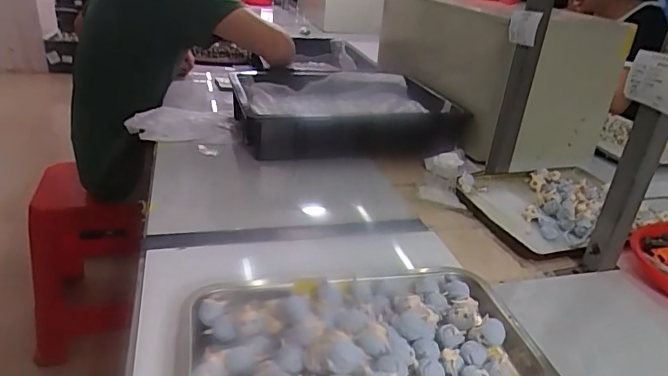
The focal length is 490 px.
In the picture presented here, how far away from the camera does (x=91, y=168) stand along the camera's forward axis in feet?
3.974

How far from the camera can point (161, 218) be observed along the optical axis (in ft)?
3.540

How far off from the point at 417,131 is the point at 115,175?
2.349 feet

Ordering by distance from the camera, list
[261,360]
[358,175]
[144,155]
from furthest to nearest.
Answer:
[144,155]
[358,175]
[261,360]

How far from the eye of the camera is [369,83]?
1215 millimetres

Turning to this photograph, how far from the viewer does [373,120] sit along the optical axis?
923mm

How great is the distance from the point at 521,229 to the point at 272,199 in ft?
1.593

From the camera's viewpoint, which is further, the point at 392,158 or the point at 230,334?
the point at 392,158

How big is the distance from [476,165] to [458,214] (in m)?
0.229

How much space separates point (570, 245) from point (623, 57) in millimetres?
589

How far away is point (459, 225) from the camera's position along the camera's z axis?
30.94 inches

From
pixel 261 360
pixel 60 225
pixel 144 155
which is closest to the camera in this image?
pixel 261 360

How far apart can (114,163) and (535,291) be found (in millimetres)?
939

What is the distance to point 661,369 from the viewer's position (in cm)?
52.3

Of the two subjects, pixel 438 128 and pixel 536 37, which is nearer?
pixel 536 37

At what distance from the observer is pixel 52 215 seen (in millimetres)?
1297

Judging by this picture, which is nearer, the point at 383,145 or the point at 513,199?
the point at 513,199

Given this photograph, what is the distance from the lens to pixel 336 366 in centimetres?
39.6

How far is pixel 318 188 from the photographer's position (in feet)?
3.136

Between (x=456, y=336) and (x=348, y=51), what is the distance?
1.216m

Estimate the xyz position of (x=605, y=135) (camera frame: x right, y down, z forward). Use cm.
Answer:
(62.6, -12.2, 112.4)

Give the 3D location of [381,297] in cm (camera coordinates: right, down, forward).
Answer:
(5.2, 12.0, 53.5)

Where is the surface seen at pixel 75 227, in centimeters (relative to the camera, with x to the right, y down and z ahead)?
(-69.4, 10.5, 130.8)
